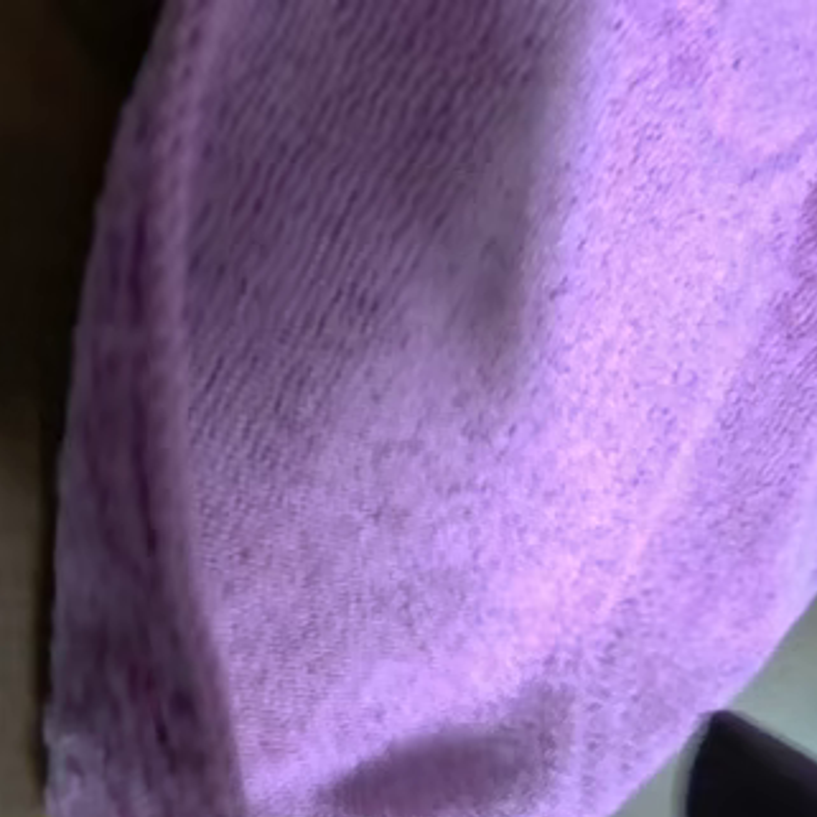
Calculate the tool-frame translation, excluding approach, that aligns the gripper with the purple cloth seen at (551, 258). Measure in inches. right 1.5 and up 1.7
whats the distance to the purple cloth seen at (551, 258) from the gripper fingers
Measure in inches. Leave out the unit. 3.3
